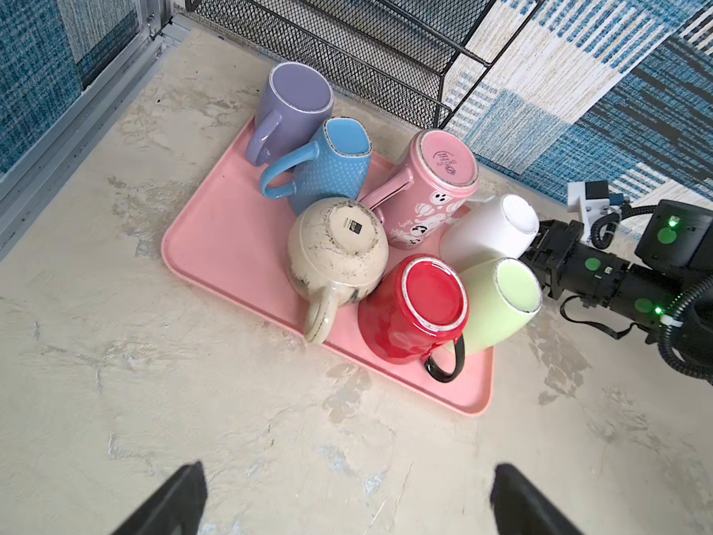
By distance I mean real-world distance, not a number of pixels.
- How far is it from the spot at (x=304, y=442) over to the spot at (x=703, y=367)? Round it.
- 36 cm.
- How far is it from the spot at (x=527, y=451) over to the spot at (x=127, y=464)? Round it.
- 39 cm.
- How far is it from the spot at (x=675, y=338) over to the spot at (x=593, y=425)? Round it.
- 17 cm.
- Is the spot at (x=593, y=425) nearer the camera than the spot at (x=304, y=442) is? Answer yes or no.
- No.
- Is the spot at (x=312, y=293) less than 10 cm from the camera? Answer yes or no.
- No.
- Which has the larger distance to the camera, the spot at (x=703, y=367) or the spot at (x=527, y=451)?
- The spot at (x=527, y=451).
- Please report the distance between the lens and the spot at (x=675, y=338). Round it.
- 34 cm.
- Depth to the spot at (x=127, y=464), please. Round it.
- 27 cm.
